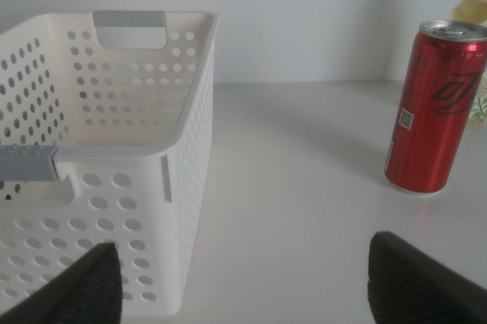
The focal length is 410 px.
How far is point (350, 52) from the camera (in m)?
0.590
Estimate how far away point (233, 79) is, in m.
0.612
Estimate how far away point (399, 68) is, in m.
0.607
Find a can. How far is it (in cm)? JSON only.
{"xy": [434, 108], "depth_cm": 32.9}
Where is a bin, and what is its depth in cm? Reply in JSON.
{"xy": [83, 162], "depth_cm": 18.5}
